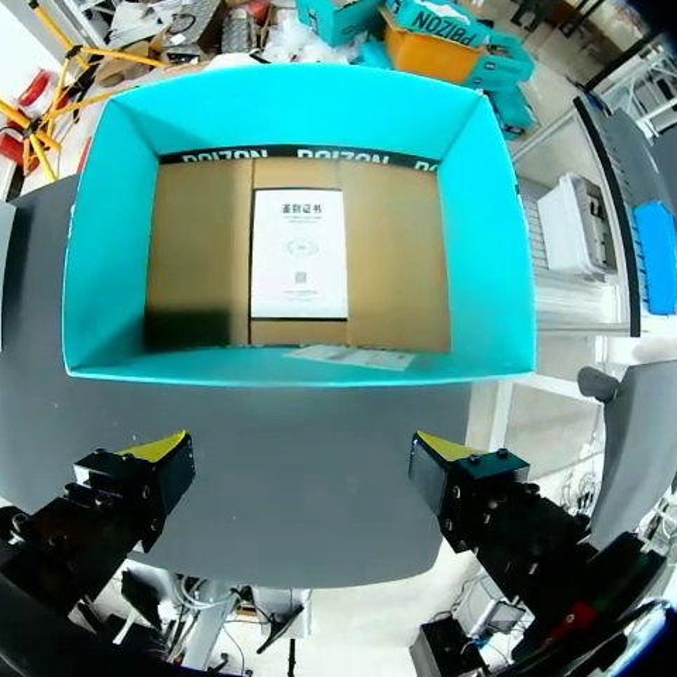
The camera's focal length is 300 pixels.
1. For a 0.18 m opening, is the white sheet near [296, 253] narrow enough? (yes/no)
Yes.
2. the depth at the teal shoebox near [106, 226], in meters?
0.241 m.
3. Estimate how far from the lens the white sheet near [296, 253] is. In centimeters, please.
34.5 cm.
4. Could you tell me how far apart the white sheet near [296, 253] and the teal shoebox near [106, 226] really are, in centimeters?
22.1 cm.
